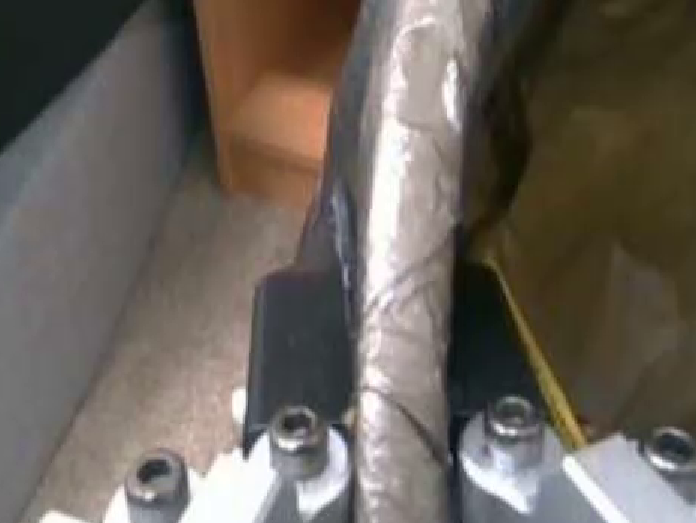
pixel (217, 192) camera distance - 29in
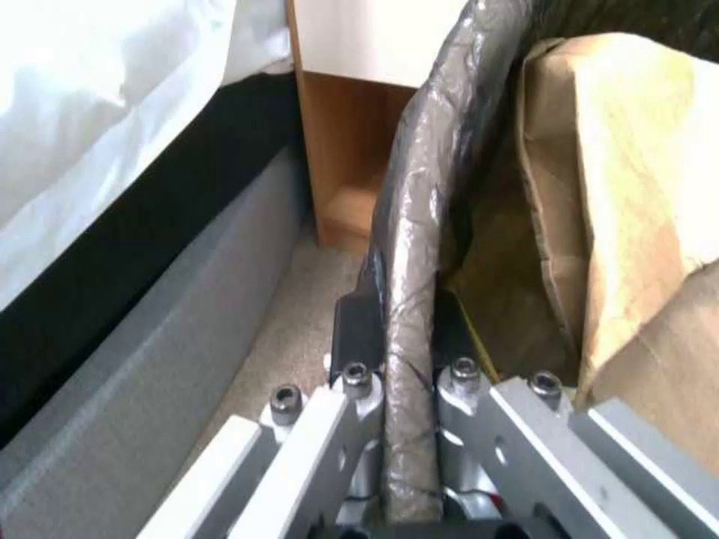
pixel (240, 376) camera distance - 23in
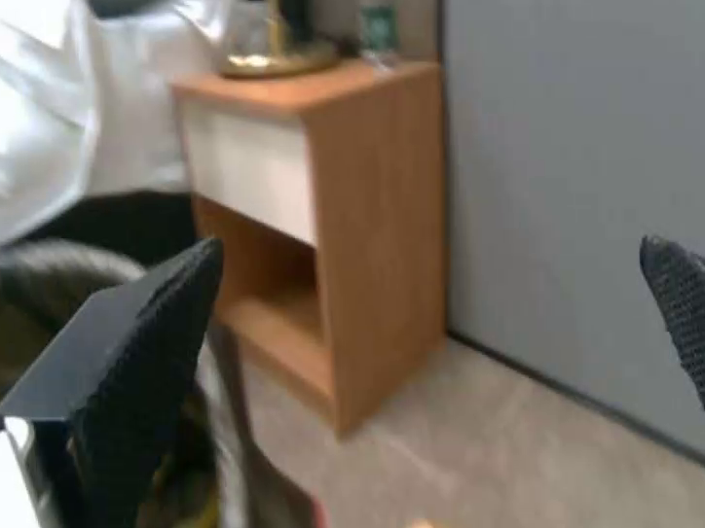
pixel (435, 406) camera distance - 34in
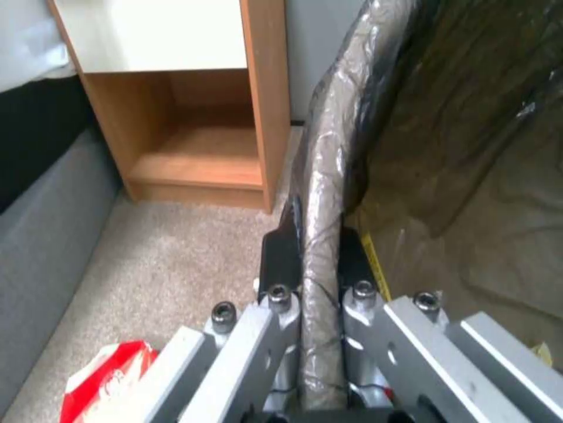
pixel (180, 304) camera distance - 23in
